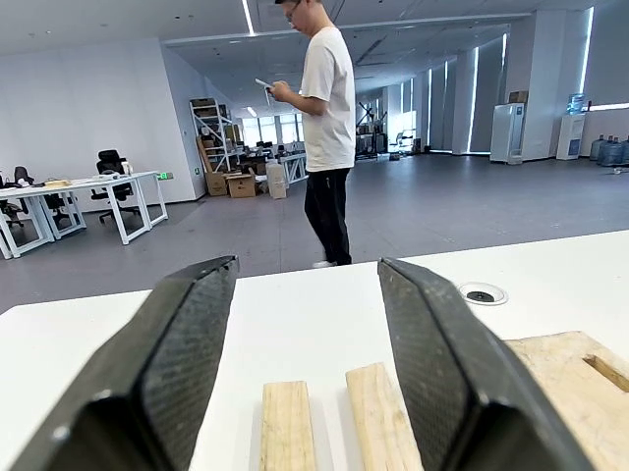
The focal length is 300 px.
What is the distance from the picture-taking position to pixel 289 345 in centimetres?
32.1

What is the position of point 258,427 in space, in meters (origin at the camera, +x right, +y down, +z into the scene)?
(-0.043, 0.139, 0.234)

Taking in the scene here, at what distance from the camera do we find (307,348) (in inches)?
12.32

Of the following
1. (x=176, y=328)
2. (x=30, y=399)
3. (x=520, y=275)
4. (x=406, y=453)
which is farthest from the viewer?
(x=520, y=275)

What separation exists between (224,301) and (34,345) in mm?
434

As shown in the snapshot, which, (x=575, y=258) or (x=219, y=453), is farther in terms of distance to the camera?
(x=575, y=258)

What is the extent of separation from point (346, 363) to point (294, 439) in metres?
0.10

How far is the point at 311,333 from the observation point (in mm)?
338

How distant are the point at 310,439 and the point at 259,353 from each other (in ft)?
0.42

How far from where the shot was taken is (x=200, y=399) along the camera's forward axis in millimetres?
70

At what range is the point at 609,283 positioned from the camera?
1.218ft

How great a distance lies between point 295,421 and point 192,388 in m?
0.17

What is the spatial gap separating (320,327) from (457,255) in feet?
0.93

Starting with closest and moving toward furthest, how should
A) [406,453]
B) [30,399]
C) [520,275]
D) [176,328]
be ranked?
[176,328]
[406,453]
[30,399]
[520,275]

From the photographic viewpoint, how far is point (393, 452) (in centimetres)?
18.3

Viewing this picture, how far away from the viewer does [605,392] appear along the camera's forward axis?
0.661 ft

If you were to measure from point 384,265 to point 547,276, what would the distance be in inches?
16.98

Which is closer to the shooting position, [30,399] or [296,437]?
[296,437]

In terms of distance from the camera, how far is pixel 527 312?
1.101ft

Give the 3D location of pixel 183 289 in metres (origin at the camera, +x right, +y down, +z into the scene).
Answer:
(-0.030, 0.009, 0.068)

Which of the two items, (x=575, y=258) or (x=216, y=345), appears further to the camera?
(x=575, y=258)

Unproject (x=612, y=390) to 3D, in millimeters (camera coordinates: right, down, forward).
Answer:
(206, 96, 202)

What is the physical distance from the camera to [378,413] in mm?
210
